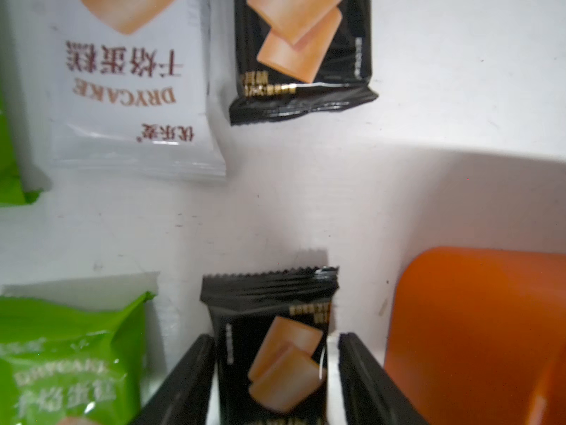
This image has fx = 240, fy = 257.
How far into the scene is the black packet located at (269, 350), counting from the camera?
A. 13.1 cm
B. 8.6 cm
B
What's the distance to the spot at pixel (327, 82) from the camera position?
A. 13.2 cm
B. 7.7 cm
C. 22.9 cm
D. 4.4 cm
B
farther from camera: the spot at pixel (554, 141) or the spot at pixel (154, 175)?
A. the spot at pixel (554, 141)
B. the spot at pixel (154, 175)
A
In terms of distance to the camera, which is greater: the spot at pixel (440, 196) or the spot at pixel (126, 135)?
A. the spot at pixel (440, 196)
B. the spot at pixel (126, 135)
A
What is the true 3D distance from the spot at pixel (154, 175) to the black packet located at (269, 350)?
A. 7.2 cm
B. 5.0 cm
A
